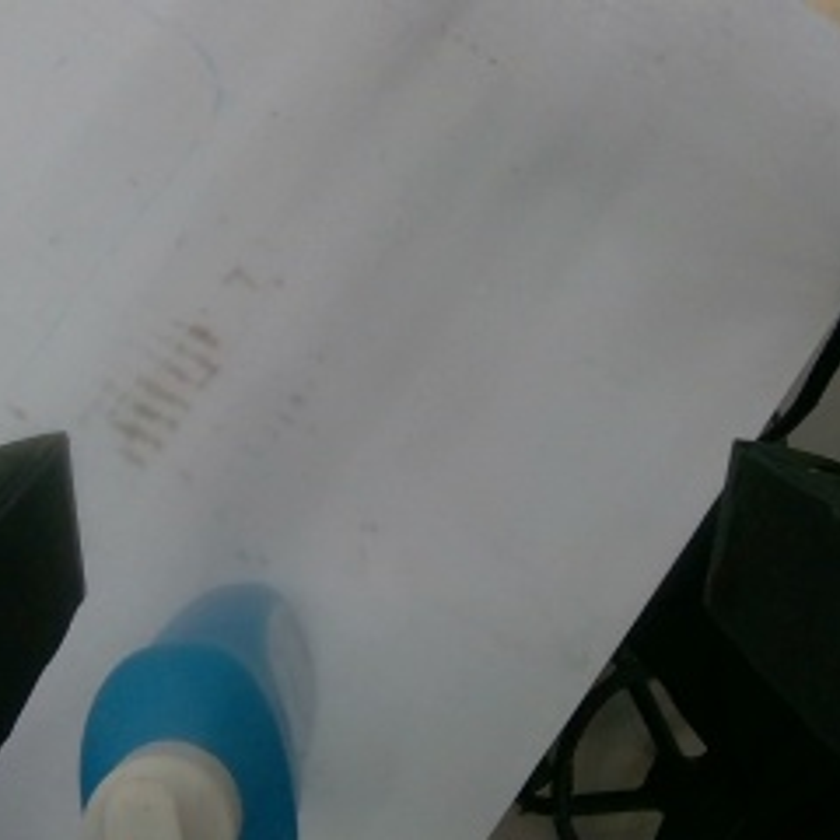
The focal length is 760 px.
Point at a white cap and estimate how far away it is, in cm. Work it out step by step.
Position in the image: (169, 796)
Opposite edges: (96, 791), (236, 791)
Span in the image = 236 - 96 = 140 px
Physical span ≈ 2.9 cm
Distance = focal length * physical span / span in the image = 760 * 2.9 / 140 = 15.7 cm
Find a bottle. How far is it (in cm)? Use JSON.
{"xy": [197, 715], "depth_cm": 17.6}
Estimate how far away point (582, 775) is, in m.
0.87
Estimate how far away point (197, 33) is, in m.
0.38
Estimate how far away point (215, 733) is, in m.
0.17
